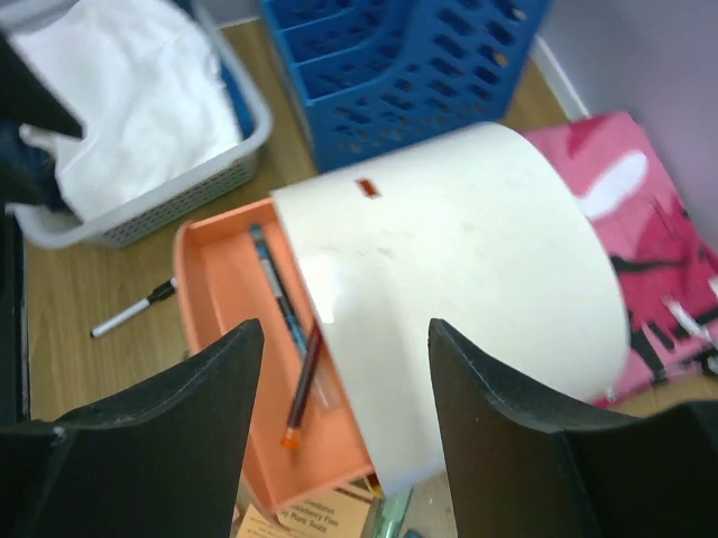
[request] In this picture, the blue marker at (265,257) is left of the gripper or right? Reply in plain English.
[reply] To line up with the blue marker, the gripper must shift left.
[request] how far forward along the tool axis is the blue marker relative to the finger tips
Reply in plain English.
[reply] The axial distance from the jaws to the blue marker is 0.129 m.
